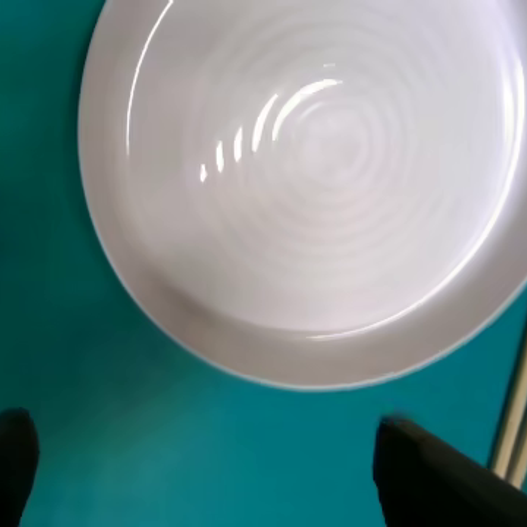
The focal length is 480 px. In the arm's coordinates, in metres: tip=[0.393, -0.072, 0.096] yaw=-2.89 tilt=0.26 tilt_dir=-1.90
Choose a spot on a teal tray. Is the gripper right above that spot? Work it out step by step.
Teal tray: pixel (185, 447)
Spot straight below the gripper: (172, 304)
Error right in the image ≈ 0.006 m
Error up in the image ≈ -0.073 m
Image right, in the arm's axes = (cos(yaw), sin(yaw)) = (cos(-2.89), sin(-2.89)) = (-0.969, -0.249)
Image up, in the arm's axes = (-sin(yaw), cos(yaw)) = (0.249, -0.969)
Move = error right × image right + error up × image up = 0.006 × (-0.969, -0.249) + (-0.073) × (0.249, -0.969) = (-0.024, 0.069) m
New position = tip + move = (0.393, -0.072) + (-0.024, 0.069) = (0.369, -0.003) m
Distance to move = √((-0.024)² + 0.069²) = 0.073 m
Lined up (within 0.02 m)? 0.073 ≥ 0.02, so no
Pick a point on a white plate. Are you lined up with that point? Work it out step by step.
White plate: pixel (334, 144)
Spot straight below the gripper: (172, 304)
Error right in the image ≈ 0.062 m
Error up in the image ≈ 0.057 m
Image right, in the arm's axes = (cos(yaw), sin(yaw)) = (cos(-2.89), sin(-2.89)) = (-0.969, -0.249)
Image up, in the arm's axes = (-sin(yaw), cos(yaw)) = (0.249, -0.969)
Move = error right × image right + error up × image up = 0.062 × (-0.969, -0.249) + 0.057 × (0.249, -0.969) = (-0.046, -0.071) m
New position = tip + move = (0.393, -0.072) + (-0.046, -0.071) = (0.347, -0.143) m
Distance to move = √((-0.046)² + (-0.071)²) = 0.085 m
Lined up (within 0.02 m)? 0.085 ≥ 0.02, so no
